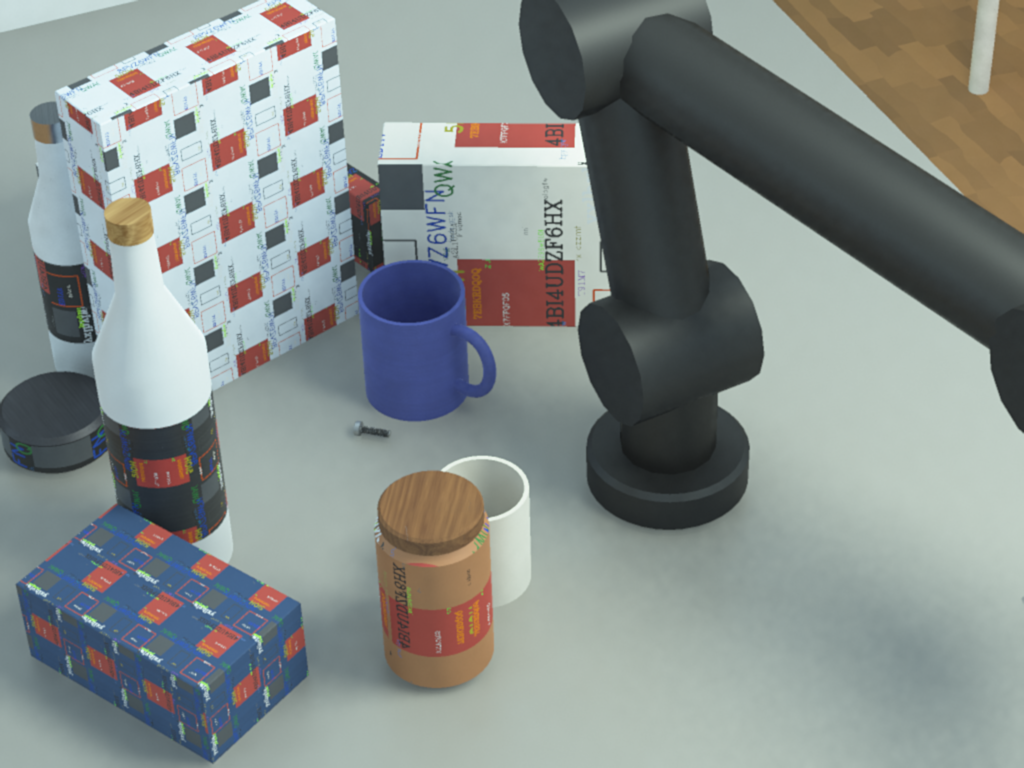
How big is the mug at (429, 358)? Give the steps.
Real size ≈ 12.1 cm
Edge pixels: (421, 260), (434, 418)
Size in pixels = √((434 - 421)² + (418 - 260)²) = 159 px
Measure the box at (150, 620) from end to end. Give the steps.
Real size ≈ 18.5 cm
Edge pixels: (47, 559), (282, 698)
Size in pixels = √((282 - 47)² + (698 - 559)²) = 273 px
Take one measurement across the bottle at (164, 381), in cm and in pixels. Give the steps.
Real size ≈ 7.4 cm
Edge pixels: (98, 391), (209, 376)
Size in pixels = √((209 - 98)² + (391 - 376)²) = 112 px
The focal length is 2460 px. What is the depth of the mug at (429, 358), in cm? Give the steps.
Distance = focal length × real size / size in pixels = 2460 × 12.1 / 159 = 187.2 cm
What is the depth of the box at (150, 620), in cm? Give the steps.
Distance = focal length × real size / size in pixels = 2460 × 18.5 / 273 = 166.7 cm
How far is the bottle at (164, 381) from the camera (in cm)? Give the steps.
Distance = focal length × real size / size in pixels = 2460 × 7.4 / 112 = 162.5 cm
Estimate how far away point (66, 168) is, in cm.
179.5
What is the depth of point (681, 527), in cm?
175.8
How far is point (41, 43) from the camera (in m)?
2.28
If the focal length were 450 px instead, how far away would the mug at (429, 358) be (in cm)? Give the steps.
Distance = focal length × real size / size in pixels = 450 × 12.1 / 159 = 34.2 cm
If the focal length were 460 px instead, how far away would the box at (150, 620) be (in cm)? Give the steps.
Distance = focal length × real size / size in pixels = 460 × 18.5 / 273 = 31.2 cm
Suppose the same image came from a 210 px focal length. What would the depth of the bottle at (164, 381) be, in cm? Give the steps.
Distance = focal length × real size / size in pixels = 210 × 7.4 / 112 = 13.9 cm
